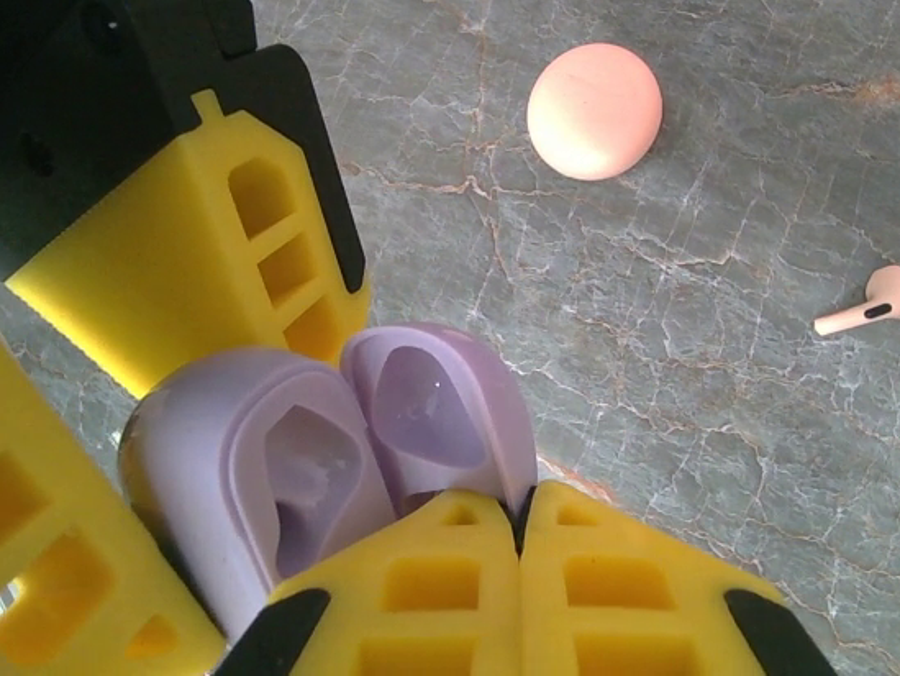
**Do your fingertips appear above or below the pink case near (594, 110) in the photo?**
Below

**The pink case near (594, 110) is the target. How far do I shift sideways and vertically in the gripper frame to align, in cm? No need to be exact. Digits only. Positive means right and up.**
[2, 3]

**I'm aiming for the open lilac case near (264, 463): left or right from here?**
left

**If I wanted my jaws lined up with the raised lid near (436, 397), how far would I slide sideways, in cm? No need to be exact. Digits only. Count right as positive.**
-1

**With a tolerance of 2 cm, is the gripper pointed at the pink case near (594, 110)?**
No

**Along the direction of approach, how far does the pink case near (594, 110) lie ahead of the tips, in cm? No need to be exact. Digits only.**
16

